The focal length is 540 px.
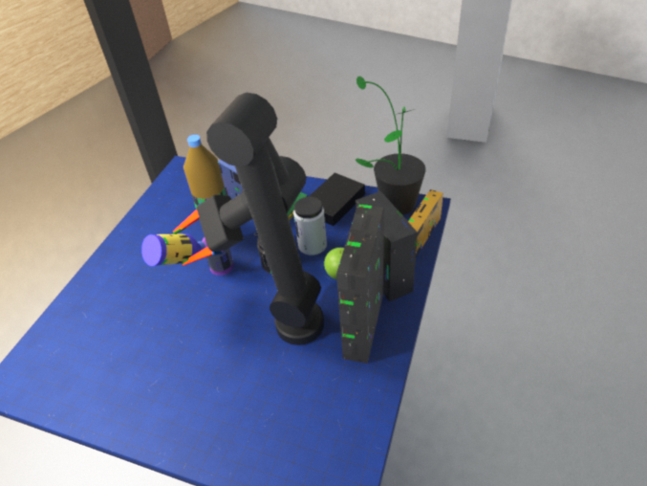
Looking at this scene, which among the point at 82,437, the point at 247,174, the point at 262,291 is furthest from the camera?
the point at 262,291

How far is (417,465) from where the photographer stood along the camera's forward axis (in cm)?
178.1

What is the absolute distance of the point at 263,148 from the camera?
2.956 ft

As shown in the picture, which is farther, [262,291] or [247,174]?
[262,291]

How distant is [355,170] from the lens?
2.885 m

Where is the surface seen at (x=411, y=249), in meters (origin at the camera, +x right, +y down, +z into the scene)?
(0.194, 0.013, 1.193)

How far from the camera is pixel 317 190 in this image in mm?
1537

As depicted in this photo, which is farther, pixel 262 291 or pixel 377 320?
pixel 262 291

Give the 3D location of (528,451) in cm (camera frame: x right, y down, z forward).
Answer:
(66.9, 68.0, 179.2)

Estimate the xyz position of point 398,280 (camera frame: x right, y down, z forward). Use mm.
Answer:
(172, 87, 1249)

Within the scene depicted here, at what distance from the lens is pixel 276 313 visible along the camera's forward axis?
1.170 meters

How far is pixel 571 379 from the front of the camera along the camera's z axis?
196.1 cm

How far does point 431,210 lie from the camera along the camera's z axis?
1.368 meters

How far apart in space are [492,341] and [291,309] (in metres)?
1.217

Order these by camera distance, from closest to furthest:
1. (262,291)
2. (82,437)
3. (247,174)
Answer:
(247,174)
(82,437)
(262,291)

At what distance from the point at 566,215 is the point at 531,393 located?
0.983 meters

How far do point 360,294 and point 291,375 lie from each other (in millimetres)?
284

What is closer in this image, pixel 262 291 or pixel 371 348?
pixel 371 348

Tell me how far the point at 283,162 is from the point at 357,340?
397 mm

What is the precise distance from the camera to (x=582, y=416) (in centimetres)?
186.2

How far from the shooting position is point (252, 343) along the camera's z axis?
4.043 ft

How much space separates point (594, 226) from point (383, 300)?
1.627m

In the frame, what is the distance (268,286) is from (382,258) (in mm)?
320
